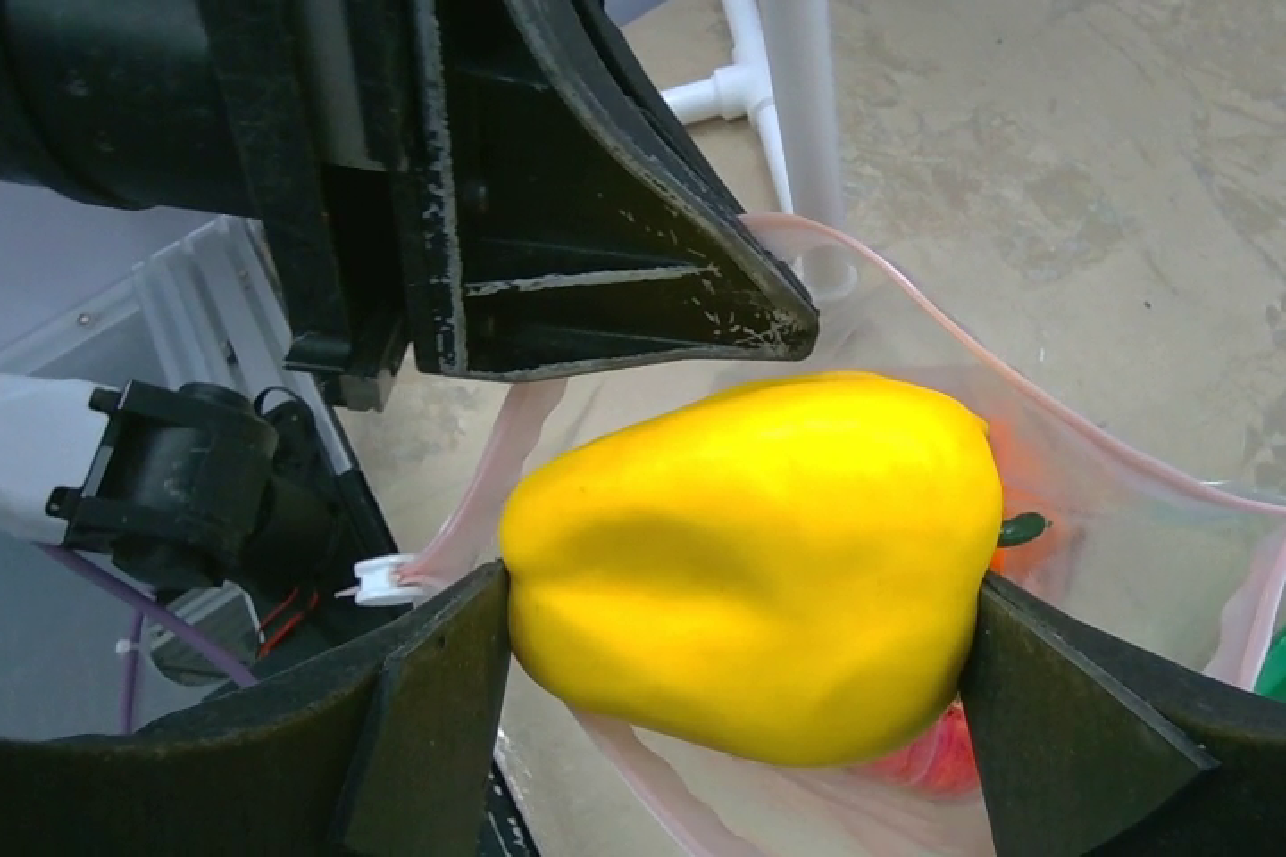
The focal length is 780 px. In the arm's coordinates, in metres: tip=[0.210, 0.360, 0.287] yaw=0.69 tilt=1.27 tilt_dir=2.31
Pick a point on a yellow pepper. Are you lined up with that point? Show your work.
Yellow pepper: pixel (752, 563)
Where the gripper would land if it went straight down: (736, 575)
Offset right in the picture ≈ 0.007 m
Offset up in the picture ≈ -0.007 m
Picture right, in the arm's axes = (cos(yaw), sin(yaw)) = (cos(0.69), sin(0.69)) = (0.771, 0.637)
Picture up, in the arm's axes = (-sin(yaw), cos(yaw)) = (-0.637, 0.771)
Move = offset right · picture right + offset up · picture up = 0.007 · (0.771, 0.637) + (-0.007) · (-0.637, 0.771) = (0.010, -0.001) m
Target = tip + move = (0.210, 0.360) + (0.010, -0.001) = (0.220, 0.359) m
Distance to move = √(0.010² + (-0.001)²) = 0.010 m
Lined up (within 0.02 m)? 0.010 < 0.02, so yes
